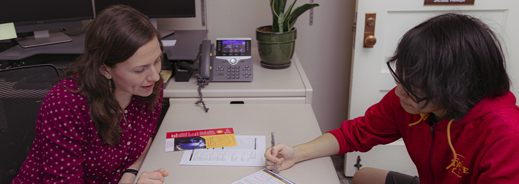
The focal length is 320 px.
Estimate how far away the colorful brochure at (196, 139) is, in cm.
105.8
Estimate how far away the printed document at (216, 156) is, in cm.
96.7
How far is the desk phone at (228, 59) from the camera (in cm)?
148.8
